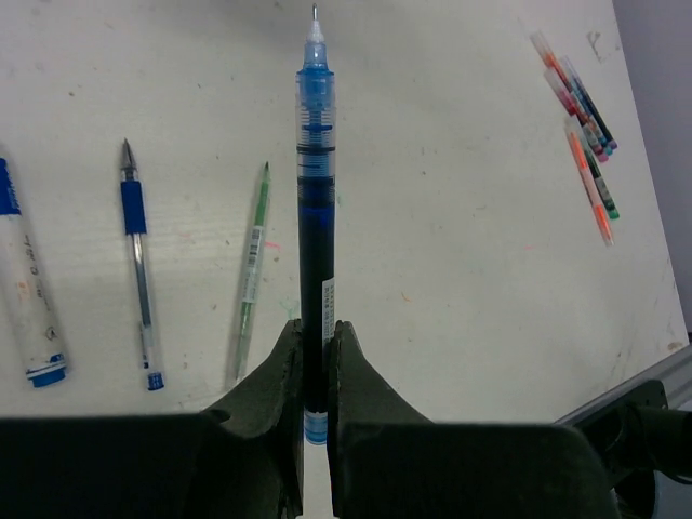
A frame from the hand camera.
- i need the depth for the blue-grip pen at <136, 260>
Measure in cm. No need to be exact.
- Its depth is about 23 cm.
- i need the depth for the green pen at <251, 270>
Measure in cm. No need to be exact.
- Its depth is about 26 cm.
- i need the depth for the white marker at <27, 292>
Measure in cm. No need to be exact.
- Its depth is about 19 cm.
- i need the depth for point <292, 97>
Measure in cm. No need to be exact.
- Its depth is about 30 cm.
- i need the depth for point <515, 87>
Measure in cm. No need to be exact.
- Its depth is about 46 cm.
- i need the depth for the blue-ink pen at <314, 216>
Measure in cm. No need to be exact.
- Its depth is about 11 cm.
